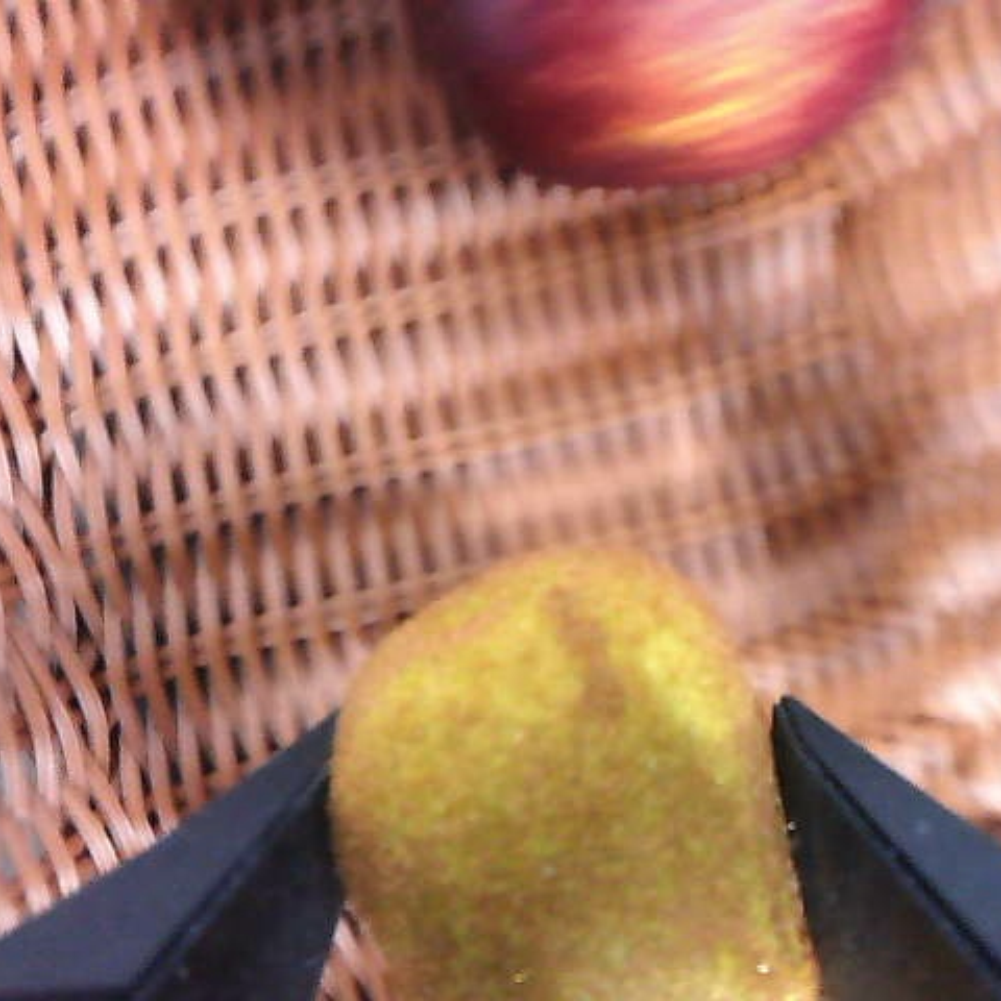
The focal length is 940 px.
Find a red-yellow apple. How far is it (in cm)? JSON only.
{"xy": [662, 86], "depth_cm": 11.2}
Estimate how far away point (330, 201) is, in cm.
15.7
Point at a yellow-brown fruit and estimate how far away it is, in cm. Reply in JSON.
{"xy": [568, 793], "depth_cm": 9.9}
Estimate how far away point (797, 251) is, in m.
0.158
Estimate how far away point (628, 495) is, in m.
0.161
